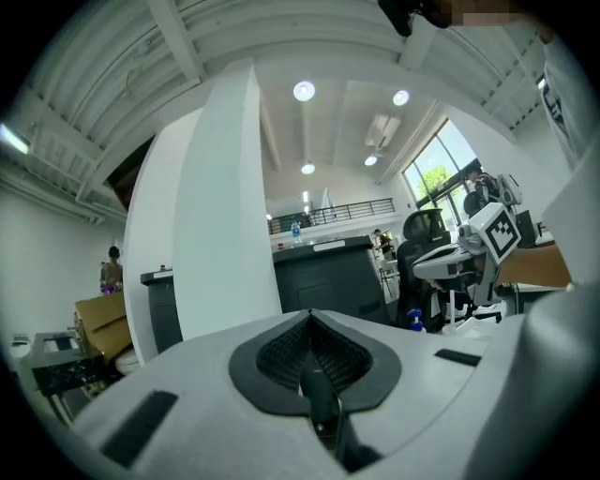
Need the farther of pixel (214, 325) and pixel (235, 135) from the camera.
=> Pixel (235, 135) is further.
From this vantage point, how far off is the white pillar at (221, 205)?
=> 0.30 metres.
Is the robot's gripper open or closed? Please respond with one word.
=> Closed
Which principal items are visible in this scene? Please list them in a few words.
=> Pillar, dark bins, office chair, cardboard box, ceiling lights, window, railing
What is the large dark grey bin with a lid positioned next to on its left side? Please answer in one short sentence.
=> The large dark grey bin is next to a white pillar.
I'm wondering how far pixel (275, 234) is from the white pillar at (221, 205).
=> It comes to 5.82 metres.
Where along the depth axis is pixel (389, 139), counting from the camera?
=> It's about 4.52 metres away.
